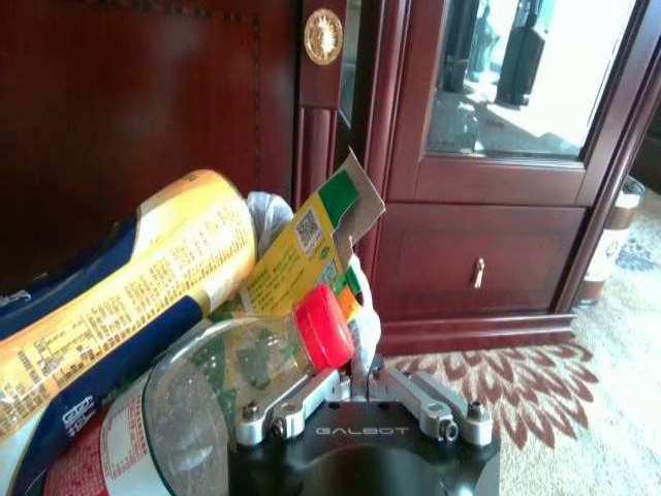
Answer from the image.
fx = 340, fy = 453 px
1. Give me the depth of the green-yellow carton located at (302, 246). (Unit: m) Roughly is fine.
It's 0.22 meters away.
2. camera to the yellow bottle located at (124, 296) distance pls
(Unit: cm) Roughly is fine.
I'd say 17 centimeters.
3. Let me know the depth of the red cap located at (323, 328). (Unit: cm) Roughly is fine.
The camera is 16 centimeters from the red cap located at (323, 328).
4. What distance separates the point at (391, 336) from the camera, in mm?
Around 764 millimeters.
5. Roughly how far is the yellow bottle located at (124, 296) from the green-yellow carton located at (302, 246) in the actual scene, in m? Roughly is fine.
Around 0.10 meters.
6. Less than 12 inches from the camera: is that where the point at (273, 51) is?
No.
